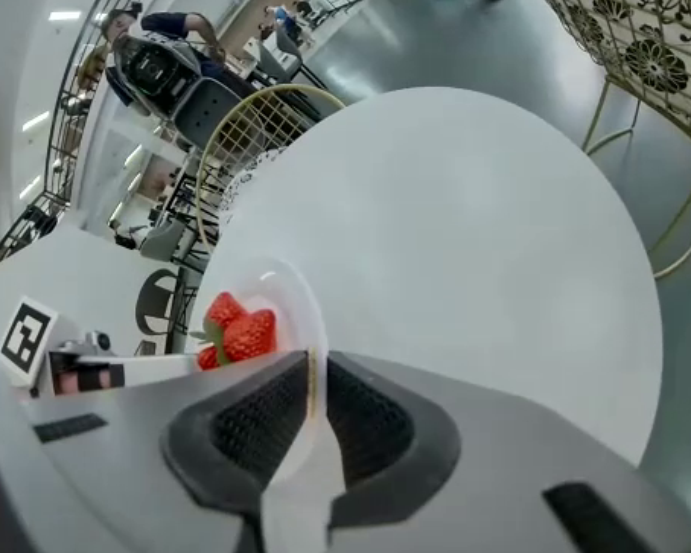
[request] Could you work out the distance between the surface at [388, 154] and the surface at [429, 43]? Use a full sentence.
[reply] The distance separating the surface at [388, 154] and the surface at [429, 43] is roughly 2.165 metres.
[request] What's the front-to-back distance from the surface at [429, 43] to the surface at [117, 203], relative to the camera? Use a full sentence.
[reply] The difference in camera distance, the surface at [117, 203] minus the surface at [429, 43], is 2.156 metres.
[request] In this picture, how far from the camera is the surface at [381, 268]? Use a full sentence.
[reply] Measured from the camera, the surface at [381, 268] is 0.151 metres away.
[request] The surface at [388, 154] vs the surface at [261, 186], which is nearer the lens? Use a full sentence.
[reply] Checking the surface at [388, 154] against the surface at [261, 186], the one with less depth is the surface at [388, 154].
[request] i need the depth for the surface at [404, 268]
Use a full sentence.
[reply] Measured from the camera, the surface at [404, 268] is 0.140 metres away.
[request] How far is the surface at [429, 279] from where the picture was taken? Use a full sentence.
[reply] Looking through the camera, the surface at [429, 279] is about 0.127 metres away.
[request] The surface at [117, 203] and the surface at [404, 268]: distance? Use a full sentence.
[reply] In the real scene, the surface at [117, 203] and the surface at [404, 268] are separated by 6.109 metres, point to point.
